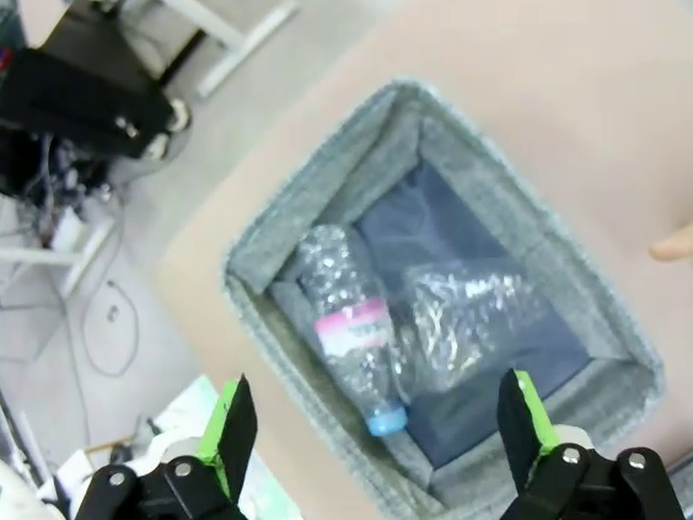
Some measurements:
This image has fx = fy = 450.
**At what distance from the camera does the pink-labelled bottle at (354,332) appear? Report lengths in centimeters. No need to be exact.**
roughly 33 cm

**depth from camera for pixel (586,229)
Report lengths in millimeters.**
roughly 324 mm

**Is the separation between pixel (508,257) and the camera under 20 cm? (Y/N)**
N

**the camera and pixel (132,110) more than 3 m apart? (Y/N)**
N

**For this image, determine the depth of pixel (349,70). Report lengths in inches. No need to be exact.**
roughly 16 in

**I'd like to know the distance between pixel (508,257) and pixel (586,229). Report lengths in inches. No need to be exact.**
roughly 3 in

